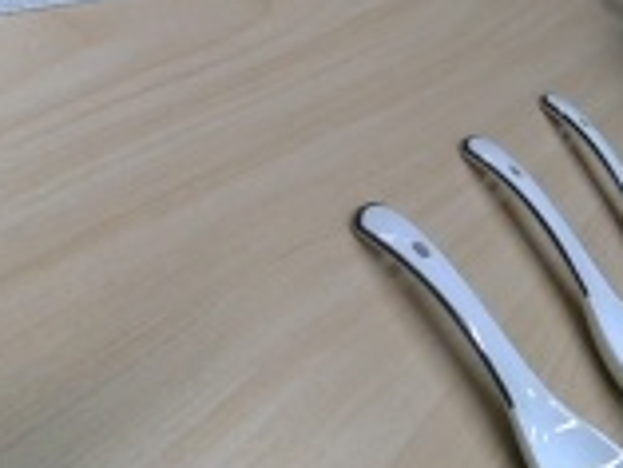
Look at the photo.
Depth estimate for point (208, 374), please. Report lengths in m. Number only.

0.196

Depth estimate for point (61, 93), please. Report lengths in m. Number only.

0.201

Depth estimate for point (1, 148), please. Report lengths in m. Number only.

0.183

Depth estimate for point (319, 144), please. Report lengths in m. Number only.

0.265

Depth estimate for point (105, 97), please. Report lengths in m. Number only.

0.211

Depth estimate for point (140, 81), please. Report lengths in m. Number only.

0.223

